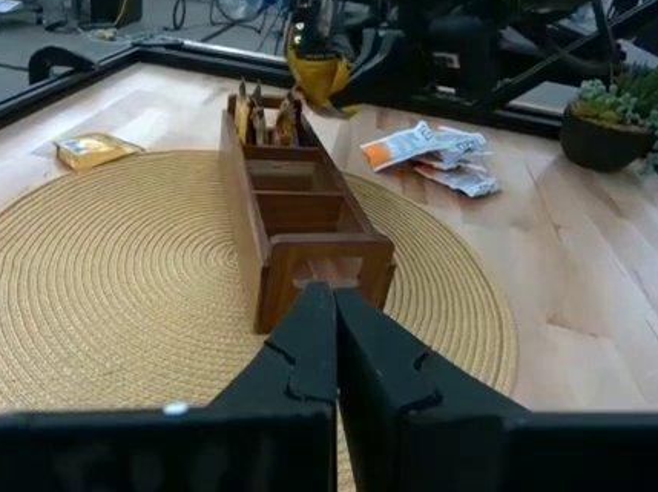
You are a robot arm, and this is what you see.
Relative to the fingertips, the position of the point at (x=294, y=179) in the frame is higher.
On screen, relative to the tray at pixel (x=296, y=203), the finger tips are lower.
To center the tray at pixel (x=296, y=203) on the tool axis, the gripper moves 1 cm left and 5 cm down.
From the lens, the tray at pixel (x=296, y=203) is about 34 cm away.
